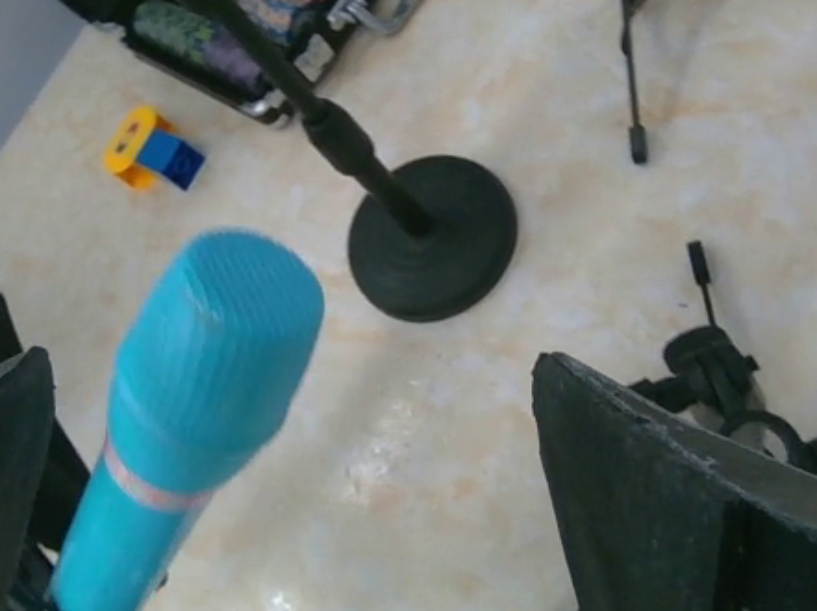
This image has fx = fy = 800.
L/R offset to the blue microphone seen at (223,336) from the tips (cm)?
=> 1.5 centimeters left
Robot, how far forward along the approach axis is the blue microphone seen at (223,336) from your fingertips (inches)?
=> 0.7 inches
